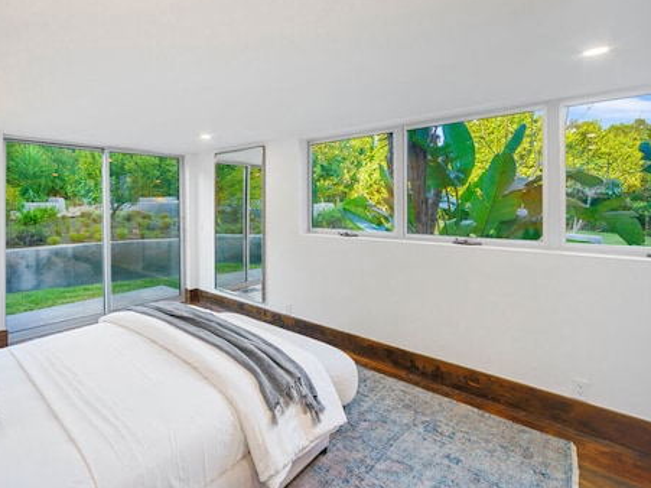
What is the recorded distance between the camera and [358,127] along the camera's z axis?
3.54 m

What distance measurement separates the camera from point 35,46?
1528 mm

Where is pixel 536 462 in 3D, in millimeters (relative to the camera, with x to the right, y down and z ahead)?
(1183, 1246, 2321)

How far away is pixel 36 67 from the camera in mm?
1760

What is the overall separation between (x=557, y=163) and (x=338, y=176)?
6.34 feet

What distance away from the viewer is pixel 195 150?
192 inches

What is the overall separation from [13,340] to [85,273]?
99 cm

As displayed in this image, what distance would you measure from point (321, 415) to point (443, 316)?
1607 millimetres

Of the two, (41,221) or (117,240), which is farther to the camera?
(117,240)

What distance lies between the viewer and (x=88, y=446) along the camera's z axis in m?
1.32

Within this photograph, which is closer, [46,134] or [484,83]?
[484,83]

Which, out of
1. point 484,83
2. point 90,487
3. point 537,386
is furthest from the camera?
point 537,386

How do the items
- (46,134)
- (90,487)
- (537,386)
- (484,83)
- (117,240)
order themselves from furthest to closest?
(117,240), (46,134), (537,386), (484,83), (90,487)

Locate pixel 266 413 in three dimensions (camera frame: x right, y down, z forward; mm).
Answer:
(-299, 799, 1729)

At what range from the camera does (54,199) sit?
3782 millimetres

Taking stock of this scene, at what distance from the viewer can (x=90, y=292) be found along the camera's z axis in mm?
4243

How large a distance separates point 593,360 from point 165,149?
4.92 meters

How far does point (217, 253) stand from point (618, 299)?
168 inches

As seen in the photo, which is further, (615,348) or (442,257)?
(442,257)

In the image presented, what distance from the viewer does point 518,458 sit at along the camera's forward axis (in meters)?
2.35

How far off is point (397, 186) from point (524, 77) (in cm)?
144

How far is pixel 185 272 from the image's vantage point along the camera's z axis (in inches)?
208

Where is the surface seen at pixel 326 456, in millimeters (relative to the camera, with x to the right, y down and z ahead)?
(-17, 1244, 2209)
